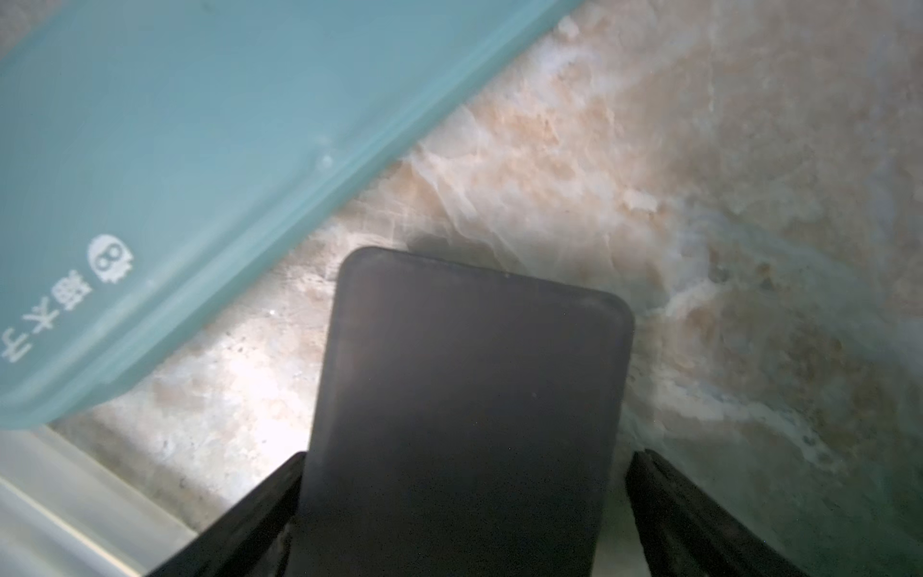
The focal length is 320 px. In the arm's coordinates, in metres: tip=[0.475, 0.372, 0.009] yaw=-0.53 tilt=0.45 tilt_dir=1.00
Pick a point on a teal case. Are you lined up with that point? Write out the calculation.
Teal case: at (197, 125)
Spot straight below the gripper: (469, 470)
Error right in the image ~ -0.073 m
Error up in the image ~ 0.089 m
Image right, in the arm's axes = (cos(yaw), sin(yaw)) = (cos(-0.53), sin(-0.53)) = (0.863, -0.506)
Image up, in the arm's axes = (-sin(yaw), cos(yaw)) = (0.506, 0.863)
Move = error right * image right + error up * image up = -0.073 * (0.863, -0.506) + 0.089 * (0.506, 0.863) = (-0.018, 0.114) m
Target = tip + move = (0.475, 0.372) + (-0.018, 0.114) = (0.457, 0.486) m
Distance to move = sqrt((-0.018)**2 + 0.114**2) = 0.115 m
Lined up (within 0.02 m)? 0.115 >= 0.02, so no
